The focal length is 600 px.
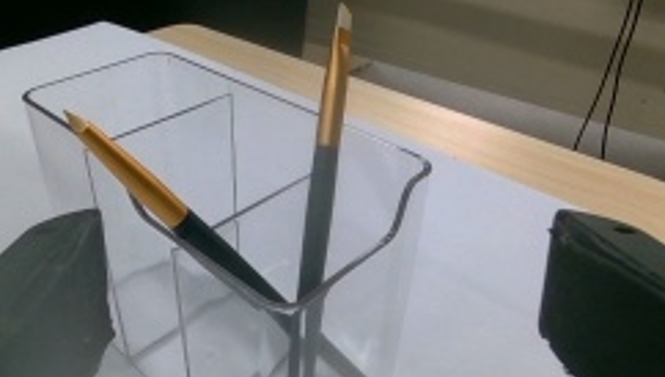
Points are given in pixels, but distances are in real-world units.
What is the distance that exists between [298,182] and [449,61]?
143.7 centimetres

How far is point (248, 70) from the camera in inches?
21.14

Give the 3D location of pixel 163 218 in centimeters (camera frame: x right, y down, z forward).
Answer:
(-4.4, 0.8, 15.2)

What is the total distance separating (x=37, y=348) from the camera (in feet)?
0.215

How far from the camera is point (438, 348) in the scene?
24.3 centimetres

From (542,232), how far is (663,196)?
0.124 m

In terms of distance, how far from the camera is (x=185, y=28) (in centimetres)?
63.4

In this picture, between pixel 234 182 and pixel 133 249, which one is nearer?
pixel 133 249

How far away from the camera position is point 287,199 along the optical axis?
0.192m

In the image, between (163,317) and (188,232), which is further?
(163,317)

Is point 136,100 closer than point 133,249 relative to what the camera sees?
No

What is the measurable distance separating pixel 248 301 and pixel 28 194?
236 mm

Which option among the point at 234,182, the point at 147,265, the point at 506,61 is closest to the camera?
the point at 147,265

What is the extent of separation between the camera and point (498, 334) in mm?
252

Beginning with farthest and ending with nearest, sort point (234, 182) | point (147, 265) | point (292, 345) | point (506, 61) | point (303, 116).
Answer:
point (506, 61)
point (234, 182)
point (303, 116)
point (147, 265)
point (292, 345)

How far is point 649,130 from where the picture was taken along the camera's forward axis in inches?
53.99

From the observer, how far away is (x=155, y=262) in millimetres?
169

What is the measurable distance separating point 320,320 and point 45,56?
0.457m

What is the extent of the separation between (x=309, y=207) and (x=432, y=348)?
9.5 cm

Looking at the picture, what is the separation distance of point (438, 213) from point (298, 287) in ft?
0.505

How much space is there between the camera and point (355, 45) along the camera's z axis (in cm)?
169.3

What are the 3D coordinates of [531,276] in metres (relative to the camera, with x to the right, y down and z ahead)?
(0.091, 0.041, 0.285)

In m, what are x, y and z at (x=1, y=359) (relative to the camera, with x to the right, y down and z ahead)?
(-0.034, 0.018, 0.059)
